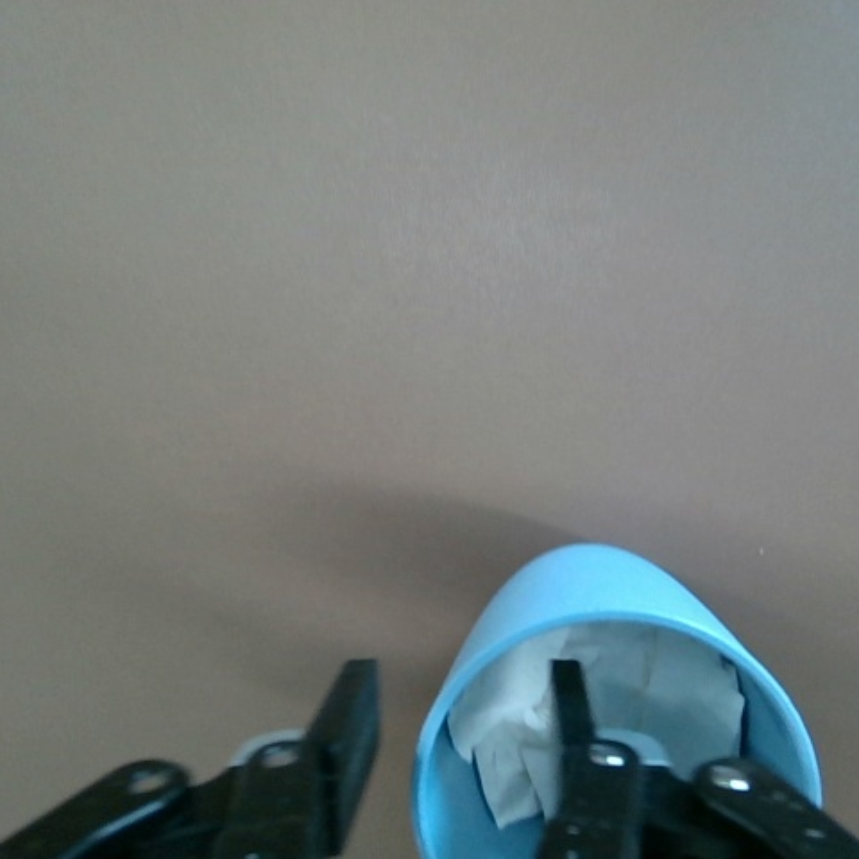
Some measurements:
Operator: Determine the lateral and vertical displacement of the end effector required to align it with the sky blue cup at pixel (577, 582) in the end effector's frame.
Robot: Right 2.8 centimetres, up 2.5 centimetres
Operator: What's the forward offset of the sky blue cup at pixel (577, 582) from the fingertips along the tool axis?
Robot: 1.3 centimetres
